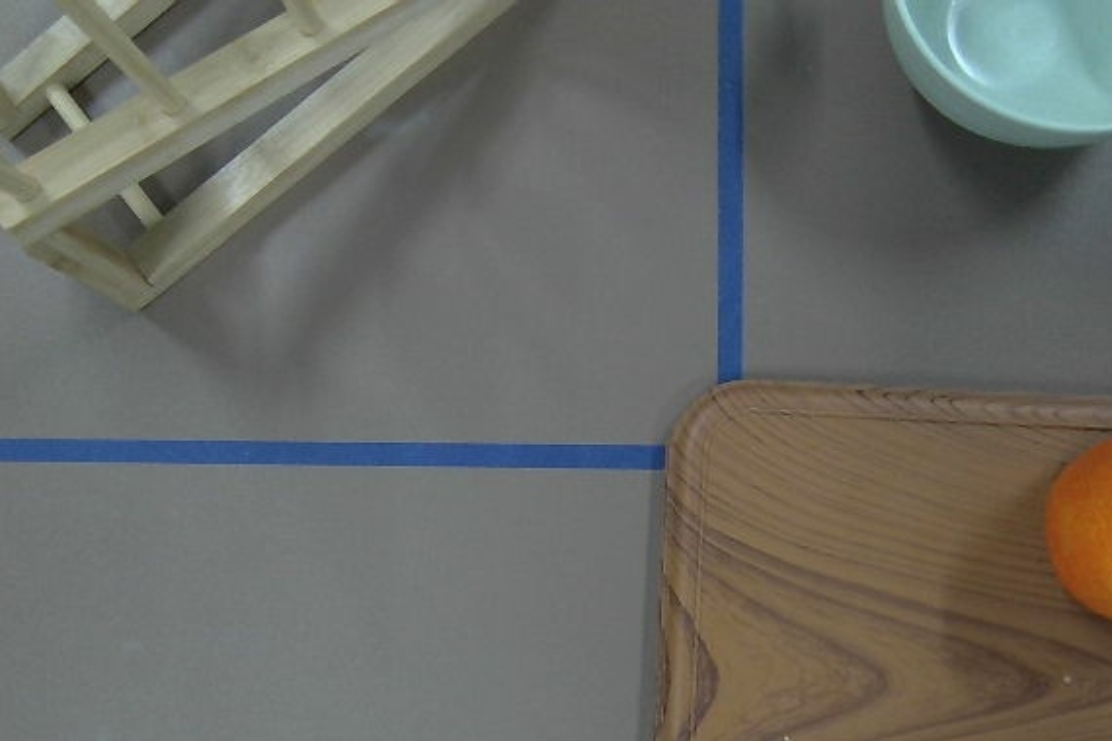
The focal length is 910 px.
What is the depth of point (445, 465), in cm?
37.6
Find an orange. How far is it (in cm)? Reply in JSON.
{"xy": [1093, 498], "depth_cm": 31.3}
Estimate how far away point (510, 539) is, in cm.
37.2
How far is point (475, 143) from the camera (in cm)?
38.5
